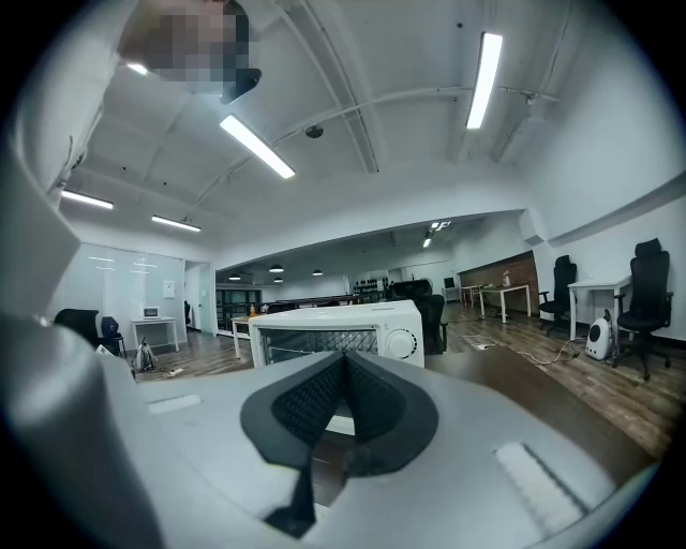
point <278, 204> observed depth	3.6 m
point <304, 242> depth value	3.2 m
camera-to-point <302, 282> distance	5.1 m
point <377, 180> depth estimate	2.8 m
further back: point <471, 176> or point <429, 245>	Point <429, 245>
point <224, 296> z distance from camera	5.2 m
